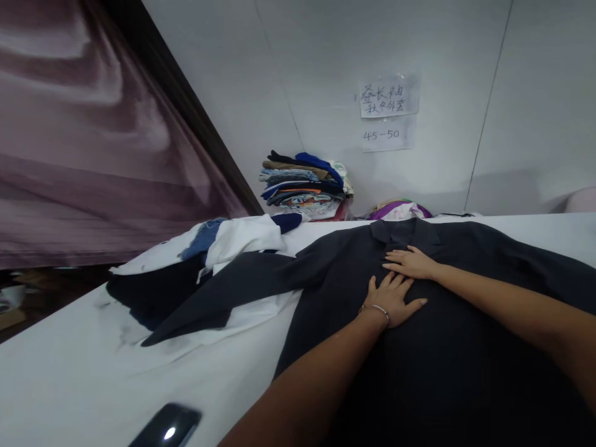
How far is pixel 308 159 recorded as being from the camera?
116.8 cm

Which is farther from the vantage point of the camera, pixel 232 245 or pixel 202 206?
pixel 202 206

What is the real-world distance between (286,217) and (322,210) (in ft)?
0.839

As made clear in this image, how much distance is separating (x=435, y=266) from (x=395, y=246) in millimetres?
176

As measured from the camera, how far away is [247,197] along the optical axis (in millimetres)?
1992

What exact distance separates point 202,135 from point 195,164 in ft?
1.099

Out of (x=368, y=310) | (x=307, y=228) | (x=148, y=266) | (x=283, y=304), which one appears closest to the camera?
(x=368, y=310)

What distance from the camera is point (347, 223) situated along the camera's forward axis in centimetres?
74.9

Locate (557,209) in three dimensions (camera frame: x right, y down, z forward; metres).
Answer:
(1.698, -0.125, 0.854)

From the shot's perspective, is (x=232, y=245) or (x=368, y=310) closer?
(x=368, y=310)

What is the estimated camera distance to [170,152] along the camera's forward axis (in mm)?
1555

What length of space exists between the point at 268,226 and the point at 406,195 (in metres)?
1.031

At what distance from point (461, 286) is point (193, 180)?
5.990 ft

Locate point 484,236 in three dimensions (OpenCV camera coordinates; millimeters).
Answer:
(474, 44, 387)

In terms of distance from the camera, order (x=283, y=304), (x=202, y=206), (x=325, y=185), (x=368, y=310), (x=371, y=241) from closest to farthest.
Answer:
1. (x=368, y=310)
2. (x=283, y=304)
3. (x=371, y=241)
4. (x=325, y=185)
5. (x=202, y=206)

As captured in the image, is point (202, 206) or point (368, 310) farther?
point (202, 206)

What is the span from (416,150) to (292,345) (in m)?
1.279

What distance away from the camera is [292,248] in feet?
2.235

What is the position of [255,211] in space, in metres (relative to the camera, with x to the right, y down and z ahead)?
(-0.381, -0.156, 2.047)

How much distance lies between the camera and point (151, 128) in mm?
1412

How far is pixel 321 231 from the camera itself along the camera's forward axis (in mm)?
762

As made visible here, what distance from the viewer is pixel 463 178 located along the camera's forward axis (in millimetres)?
993

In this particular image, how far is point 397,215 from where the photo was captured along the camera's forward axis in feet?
3.570
